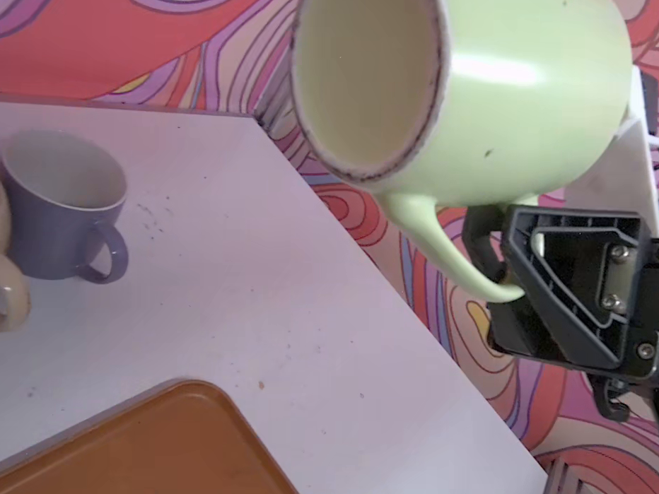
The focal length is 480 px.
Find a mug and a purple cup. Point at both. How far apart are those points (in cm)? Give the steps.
Mug: at (463, 51), depth ≈ 11.7 cm
Purple cup: at (63, 178), depth ≈ 40.7 cm
Offset across the image ≈ 29.5 cm
Depth offset = 40.7 − 11.7 = 29.0 cm
Straight-line distance = √(offset across the image² + depth offset²) = √(29.5² + 29.0²) = 41.4 cm
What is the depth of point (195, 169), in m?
0.609
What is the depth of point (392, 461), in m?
0.507
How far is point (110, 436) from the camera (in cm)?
34.7
